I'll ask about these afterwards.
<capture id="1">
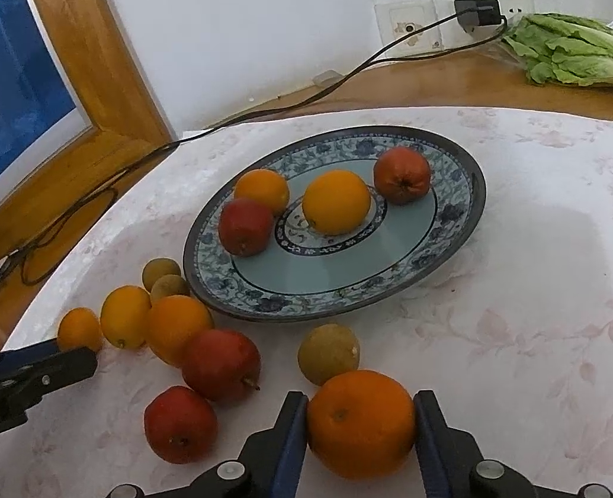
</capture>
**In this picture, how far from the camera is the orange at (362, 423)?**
about 9.3 centimeters

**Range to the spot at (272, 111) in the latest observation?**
about 44.4 centimeters

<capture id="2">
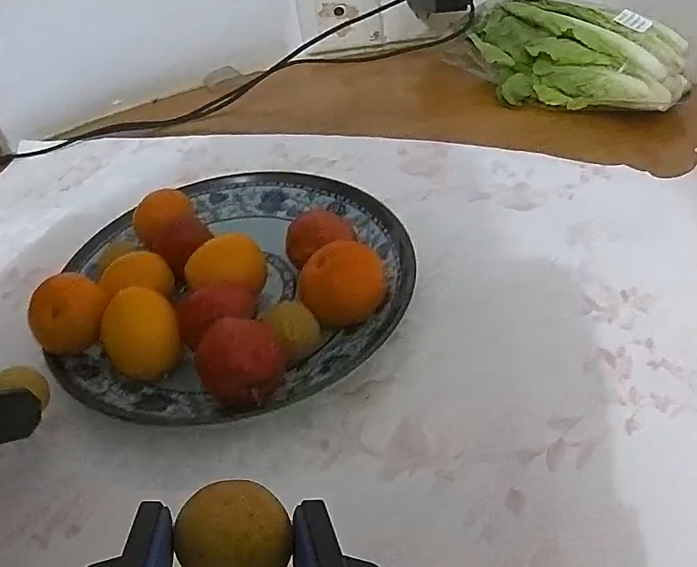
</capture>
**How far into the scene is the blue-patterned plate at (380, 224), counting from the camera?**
about 26.9 centimeters

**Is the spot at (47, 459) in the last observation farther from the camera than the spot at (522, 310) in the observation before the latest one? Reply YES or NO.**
YES

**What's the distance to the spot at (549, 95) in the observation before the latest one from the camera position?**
about 29.4 centimeters

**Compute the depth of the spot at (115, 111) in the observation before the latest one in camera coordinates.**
about 45.3 centimeters

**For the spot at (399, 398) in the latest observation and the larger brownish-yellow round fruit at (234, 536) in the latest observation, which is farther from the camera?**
the spot at (399, 398) in the latest observation

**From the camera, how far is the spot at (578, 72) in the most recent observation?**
about 41.2 centimeters

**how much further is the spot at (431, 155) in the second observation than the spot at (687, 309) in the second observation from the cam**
about 12.4 centimeters

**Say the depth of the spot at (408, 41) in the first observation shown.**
about 46.2 centimeters

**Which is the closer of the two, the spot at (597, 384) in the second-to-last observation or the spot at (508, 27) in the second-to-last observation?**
the spot at (597, 384) in the second-to-last observation

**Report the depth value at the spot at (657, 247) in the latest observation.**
about 27.3 centimeters

